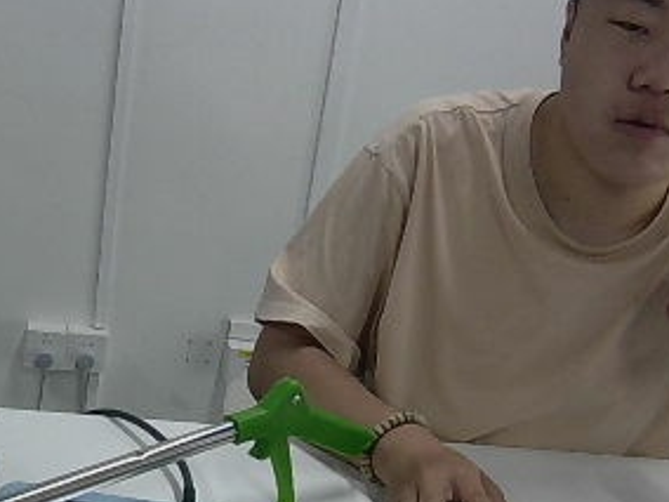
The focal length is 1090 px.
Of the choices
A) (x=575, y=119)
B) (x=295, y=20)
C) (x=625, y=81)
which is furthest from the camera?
(x=295, y=20)

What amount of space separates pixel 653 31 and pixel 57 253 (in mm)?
1571

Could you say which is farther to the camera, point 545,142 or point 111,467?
point 545,142

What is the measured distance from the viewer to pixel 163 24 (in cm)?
214.1

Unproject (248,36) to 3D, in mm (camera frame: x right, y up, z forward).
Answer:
(-171, 417, 2177)

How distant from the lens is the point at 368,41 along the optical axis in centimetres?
220.9

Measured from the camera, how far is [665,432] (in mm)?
1183

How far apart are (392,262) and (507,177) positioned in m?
0.141

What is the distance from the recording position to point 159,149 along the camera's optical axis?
221.5cm

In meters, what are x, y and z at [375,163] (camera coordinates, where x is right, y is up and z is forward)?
(0.040, 0.087, 1.115)

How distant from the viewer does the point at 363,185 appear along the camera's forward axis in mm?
1112

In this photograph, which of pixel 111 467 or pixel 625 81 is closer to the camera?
pixel 111 467

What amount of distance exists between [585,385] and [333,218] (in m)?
0.313

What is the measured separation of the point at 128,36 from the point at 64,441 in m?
1.287

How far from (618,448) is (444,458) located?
316 mm

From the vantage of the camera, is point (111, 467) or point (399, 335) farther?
point (399, 335)

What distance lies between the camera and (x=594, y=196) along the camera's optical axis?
1.056 meters

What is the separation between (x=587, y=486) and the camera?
109.3 cm

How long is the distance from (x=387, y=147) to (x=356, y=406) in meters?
0.267

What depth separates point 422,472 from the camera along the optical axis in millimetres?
914

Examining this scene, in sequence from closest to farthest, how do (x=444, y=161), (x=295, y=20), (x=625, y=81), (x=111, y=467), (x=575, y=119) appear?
(x=111, y=467)
(x=625, y=81)
(x=575, y=119)
(x=444, y=161)
(x=295, y=20)

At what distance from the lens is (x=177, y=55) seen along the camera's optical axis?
2163 mm

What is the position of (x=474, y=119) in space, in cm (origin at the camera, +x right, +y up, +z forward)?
(13.8, 13.0, 111.7)
